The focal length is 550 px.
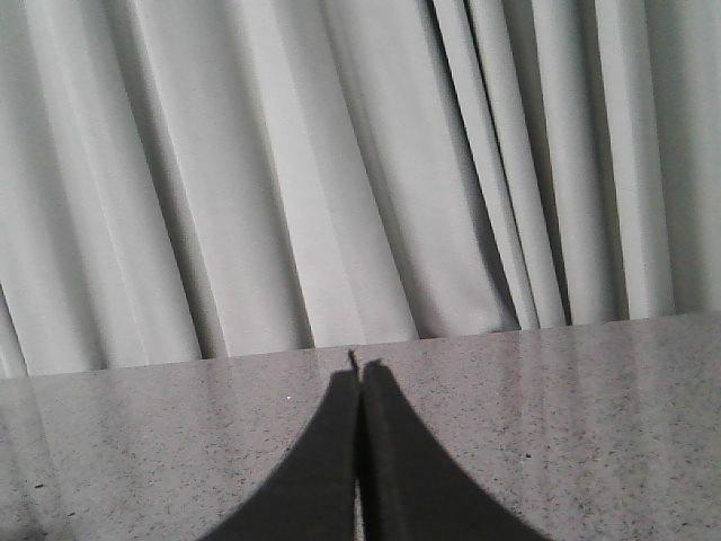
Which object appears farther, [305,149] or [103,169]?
[103,169]

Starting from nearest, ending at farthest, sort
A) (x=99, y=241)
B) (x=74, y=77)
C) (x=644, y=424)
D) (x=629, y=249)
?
(x=644, y=424) → (x=629, y=249) → (x=74, y=77) → (x=99, y=241)

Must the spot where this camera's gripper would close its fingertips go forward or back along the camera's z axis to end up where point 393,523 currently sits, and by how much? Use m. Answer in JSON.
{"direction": "back", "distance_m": 0.054}

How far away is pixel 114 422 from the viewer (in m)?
0.561

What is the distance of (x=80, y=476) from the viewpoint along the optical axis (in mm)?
456

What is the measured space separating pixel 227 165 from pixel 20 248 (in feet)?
1.039

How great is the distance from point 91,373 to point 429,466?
77.8cm

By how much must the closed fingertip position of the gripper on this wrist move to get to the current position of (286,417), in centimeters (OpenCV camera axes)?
(-7.1, 11.1, 37.9)

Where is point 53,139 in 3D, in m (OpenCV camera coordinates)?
(-0.420, -0.161, 0.751)

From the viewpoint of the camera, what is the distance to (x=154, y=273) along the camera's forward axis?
0.713 m

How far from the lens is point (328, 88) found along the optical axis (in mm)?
622

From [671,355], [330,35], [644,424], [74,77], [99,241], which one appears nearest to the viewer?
[644,424]

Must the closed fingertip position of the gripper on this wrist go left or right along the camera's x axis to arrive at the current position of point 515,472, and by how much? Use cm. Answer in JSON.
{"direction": "right", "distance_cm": 9.5}

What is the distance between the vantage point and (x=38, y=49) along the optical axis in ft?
2.352

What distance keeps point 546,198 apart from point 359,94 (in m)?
0.241

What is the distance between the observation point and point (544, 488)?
0.330 metres

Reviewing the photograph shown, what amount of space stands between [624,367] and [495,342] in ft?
0.465

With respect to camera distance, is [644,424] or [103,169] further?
[103,169]

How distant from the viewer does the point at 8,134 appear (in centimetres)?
72.4

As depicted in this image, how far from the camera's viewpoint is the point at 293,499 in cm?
6.9

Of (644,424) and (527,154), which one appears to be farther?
(527,154)

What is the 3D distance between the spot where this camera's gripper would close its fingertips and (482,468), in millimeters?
277

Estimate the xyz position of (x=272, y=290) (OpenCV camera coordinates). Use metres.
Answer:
(-0.119, 0.040, 0.705)

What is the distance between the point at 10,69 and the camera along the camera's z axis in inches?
28.37

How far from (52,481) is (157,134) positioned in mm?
423

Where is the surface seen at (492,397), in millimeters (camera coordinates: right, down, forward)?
(107, 116, 464)

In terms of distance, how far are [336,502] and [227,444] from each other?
42.9 centimetres
